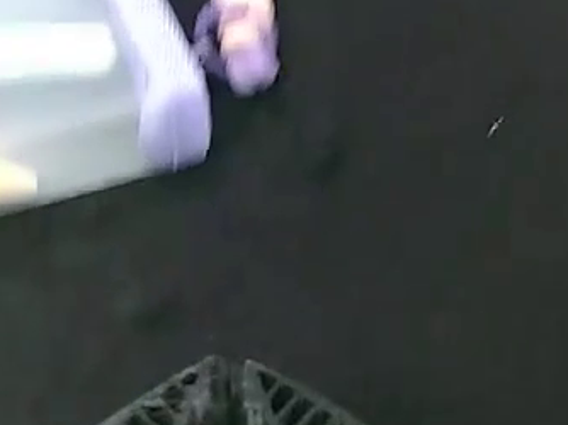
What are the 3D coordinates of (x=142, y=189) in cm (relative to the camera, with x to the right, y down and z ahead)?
(-3.9, -0.6, 20.9)

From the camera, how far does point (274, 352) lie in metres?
0.197

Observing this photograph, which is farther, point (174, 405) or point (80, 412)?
point (80, 412)

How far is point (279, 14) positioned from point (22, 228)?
10.2 cm

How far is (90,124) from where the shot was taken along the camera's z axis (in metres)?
0.210

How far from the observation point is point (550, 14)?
0.840 ft

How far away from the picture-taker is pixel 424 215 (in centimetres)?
22.0

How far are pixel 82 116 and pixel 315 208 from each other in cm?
6.9

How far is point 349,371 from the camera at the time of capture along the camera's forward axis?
199 millimetres

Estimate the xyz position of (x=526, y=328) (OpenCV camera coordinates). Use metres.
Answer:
(0.067, 0.032, 0.212)

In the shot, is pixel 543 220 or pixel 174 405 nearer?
pixel 174 405

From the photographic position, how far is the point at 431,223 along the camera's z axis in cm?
21.9

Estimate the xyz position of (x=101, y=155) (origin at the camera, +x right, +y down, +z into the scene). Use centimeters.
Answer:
(-4.9, -1.5, 20.8)

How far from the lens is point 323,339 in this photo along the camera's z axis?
0.659 ft

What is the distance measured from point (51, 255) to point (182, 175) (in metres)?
0.041

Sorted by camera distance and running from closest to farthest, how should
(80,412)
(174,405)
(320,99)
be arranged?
(174,405) < (80,412) < (320,99)

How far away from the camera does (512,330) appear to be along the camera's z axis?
0.211 metres

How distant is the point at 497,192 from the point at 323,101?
0.058 meters

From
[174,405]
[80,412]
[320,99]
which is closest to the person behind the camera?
[174,405]

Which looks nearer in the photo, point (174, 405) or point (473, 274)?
point (174, 405)

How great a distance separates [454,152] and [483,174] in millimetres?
11

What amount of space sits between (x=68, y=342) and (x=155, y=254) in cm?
3.2

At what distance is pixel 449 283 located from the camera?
0.213 m
